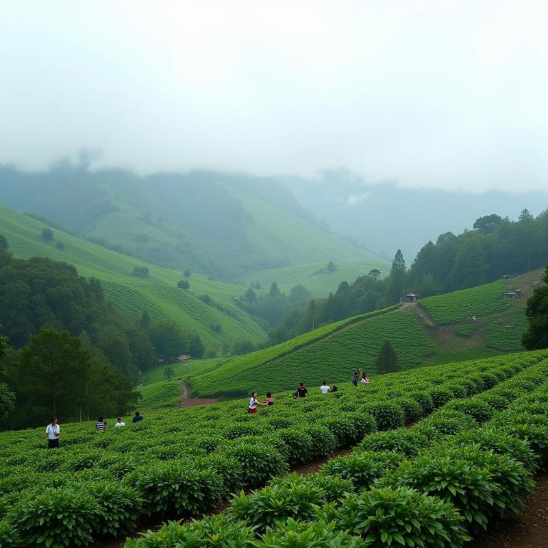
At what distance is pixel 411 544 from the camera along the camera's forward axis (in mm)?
7812

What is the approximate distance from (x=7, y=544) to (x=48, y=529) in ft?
2.76

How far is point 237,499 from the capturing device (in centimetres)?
992

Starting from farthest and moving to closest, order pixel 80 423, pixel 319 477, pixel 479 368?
pixel 80 423 → pixel 479 368 → pixel 319 477

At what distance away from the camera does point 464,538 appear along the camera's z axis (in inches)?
333

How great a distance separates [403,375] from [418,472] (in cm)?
3411

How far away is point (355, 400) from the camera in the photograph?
85.2ft

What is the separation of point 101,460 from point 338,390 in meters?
22.1

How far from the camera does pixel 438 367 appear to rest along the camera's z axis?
47.2m

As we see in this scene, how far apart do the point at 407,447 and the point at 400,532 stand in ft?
20.7

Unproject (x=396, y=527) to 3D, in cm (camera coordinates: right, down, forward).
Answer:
(234, 485, 826)

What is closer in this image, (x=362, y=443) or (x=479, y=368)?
(x=362, y=443)

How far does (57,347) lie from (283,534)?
56839mm

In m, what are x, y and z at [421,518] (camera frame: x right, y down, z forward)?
(2.86, 4.74, 8.34)

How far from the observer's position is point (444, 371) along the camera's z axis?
3706 centimetres

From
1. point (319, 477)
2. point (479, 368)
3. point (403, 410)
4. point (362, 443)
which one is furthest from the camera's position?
point (479, 368)

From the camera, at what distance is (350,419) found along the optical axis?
64.8ft

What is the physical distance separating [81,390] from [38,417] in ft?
21.6

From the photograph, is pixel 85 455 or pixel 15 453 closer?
pixel 85 455

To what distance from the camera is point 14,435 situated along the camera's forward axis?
38906mm

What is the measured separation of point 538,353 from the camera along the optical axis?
1740 inches

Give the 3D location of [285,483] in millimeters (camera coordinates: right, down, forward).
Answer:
(288, 5046, 10367)
